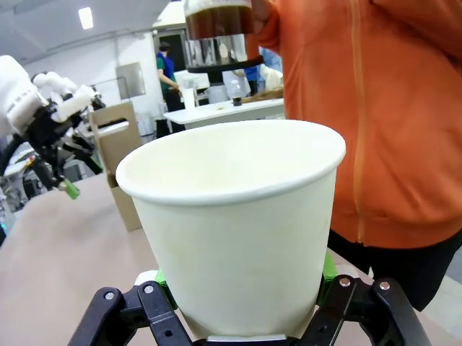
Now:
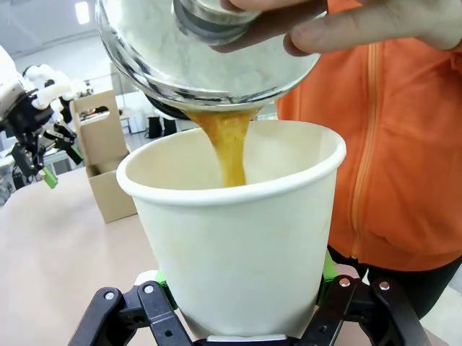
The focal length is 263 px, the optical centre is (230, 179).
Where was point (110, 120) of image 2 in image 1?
[129, 131]
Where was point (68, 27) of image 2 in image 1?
[72, 32]
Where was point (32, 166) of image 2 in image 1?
[53, 179]
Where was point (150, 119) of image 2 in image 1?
[157, 122]
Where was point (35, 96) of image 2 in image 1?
[54, 110]
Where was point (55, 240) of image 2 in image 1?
[78, 248]
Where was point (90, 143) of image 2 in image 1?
[109, 153]
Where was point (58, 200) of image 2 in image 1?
[77, 208]
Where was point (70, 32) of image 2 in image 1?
[74, 37]
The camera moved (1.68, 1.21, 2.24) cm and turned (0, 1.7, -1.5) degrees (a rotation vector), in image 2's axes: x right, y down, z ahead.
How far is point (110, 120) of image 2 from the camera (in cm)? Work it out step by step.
In image 1: (129, 131)
Lens distortion: too large to triangulate
Estimated depth ≈ 46.7 cm
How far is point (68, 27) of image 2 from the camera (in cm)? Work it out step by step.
In image 1: (72, 32)
Lens distortion: too large to triangulate
Estimated depth ≈ 387.0 cm
